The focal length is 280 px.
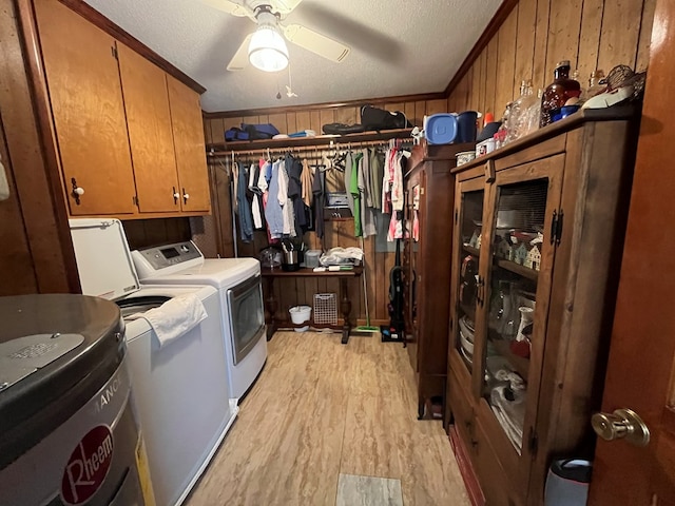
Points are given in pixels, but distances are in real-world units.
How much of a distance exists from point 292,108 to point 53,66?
191cm

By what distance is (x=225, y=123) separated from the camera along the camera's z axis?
3094mm

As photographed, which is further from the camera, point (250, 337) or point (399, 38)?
point (250, 337)

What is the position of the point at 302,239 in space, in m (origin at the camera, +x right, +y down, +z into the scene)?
(-0.39, -0.14, 3.10)

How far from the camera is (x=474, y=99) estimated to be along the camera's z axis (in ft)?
6.73

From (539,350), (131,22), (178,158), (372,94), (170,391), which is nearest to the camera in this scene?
(539,350)

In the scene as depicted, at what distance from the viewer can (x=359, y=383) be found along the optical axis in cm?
221

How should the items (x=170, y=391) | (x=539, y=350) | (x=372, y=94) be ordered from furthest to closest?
(x=372, y=94)
(x=170, y=391)
(x=539, y=350)

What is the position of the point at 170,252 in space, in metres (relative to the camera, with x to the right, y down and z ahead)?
(-1.28, 0.00, 2.17)

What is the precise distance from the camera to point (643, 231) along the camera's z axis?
495 mm

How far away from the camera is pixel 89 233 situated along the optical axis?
151 cm

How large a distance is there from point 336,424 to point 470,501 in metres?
0.80

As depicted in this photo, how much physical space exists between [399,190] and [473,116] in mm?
1010

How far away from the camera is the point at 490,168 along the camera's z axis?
1057 mm

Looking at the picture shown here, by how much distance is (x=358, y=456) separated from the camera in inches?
61.8

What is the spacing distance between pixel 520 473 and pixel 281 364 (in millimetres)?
1968

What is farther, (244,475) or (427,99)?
(427,99)

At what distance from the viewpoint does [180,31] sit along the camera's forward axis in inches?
66.6

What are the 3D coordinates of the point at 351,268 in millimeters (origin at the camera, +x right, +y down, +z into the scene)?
(143, 153, 2842)

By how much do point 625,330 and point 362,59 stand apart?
7.12 ft

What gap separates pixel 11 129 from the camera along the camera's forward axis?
833mm

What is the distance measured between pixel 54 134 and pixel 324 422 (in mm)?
2125

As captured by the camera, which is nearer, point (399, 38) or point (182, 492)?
point (182, 492)
